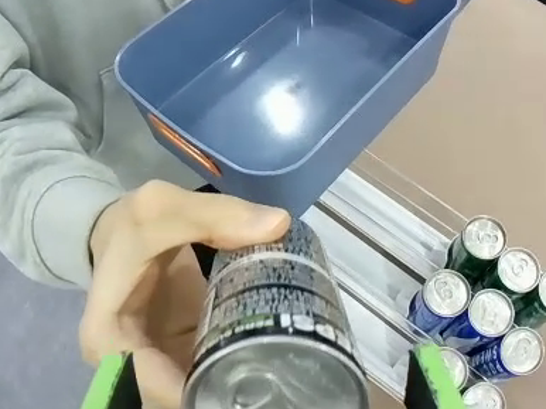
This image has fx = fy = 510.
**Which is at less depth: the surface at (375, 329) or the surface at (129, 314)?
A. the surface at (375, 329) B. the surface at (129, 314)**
B. the surface at (129, 314)

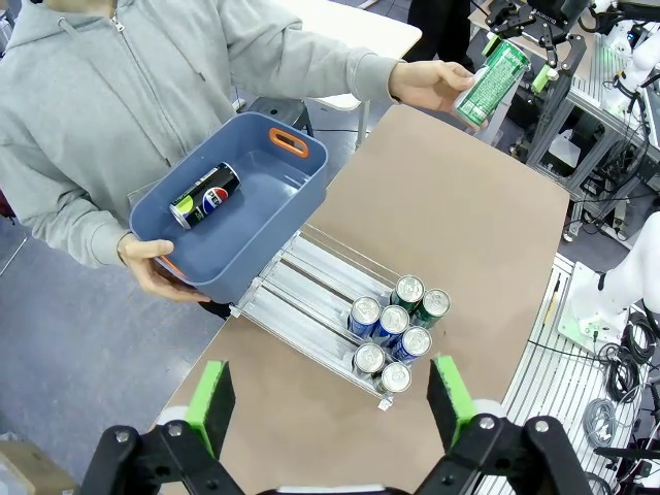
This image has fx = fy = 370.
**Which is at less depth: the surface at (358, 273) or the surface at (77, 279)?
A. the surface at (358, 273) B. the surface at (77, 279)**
A. the surface at (358, 273)

